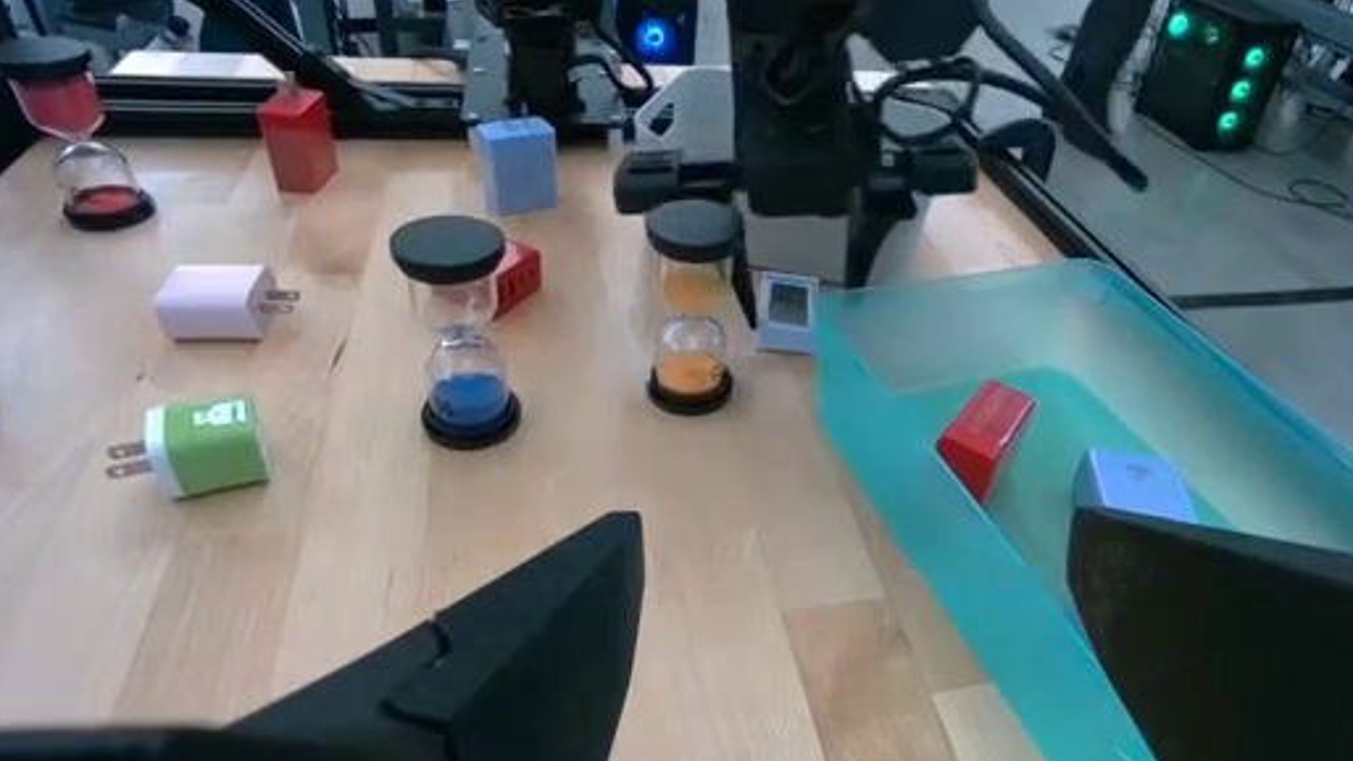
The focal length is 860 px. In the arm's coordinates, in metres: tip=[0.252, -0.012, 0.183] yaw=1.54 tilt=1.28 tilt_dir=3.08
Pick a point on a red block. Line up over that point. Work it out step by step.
Red block: pixel (985, 430)
Where the gripper would land: below the picture
Error right in the picture ≈ 0.093 m
Error up in the picture ≈ 0.222 m
Picture right, in the arm's axes = (cos(yaw), sin(yaw)) = (cos(1.54), sin(1.54)) = (0.031, 1.000)
Picture up, in the arm's axes = (-sin(yaw), cos(yaw)) = (-1.000, 0.031)
Move = error right × picture right + error up × picture up = 0.093 × (0.031, 1.000) + 0.222 × (-1.000, 0.031) = (-0.219, 0.100) m
Target = tip + move = (0.252, -0.012) + (-0.219, 0.100) = (0.033, 0.088) m
Length of the move = √((-0.219)² + 0.100²) = 0.241 m
Lined up already (within 0.02 m)? 0.241 ≥ 0.02, so no
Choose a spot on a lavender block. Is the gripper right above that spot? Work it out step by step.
Lavender block: pixel (1135, 485)
Where the gripper would land: below the picture
Error right in the picture ≈ 0.167 m
Error up in the picture ≈ 0.213 m
Picture right, in the arm's axes = (cos(yaw), sin(yaw)) = (cos(1.54), sin(1.54)) = (0.031, 1.000)
Picture up, in the arm's axes = (-sin(yaw), cos(yaw)) = (-1.000, 0.031)
Move = error right × picture right + error up × picture up = 0.167 × (0.031, 1.000) + 0.213 × (-1.000, 0.031) = (-0.208, 0.174) m
Target = tip + move = (0.252, -0.012) + (-0.208, 0.174) = (0.044, 0.162) m
Length of the move = √((-0.208)² + 0.174²) = 0.271 m
Lined up (within 0.02 m)? 0.271 ≥ 0.02, so no
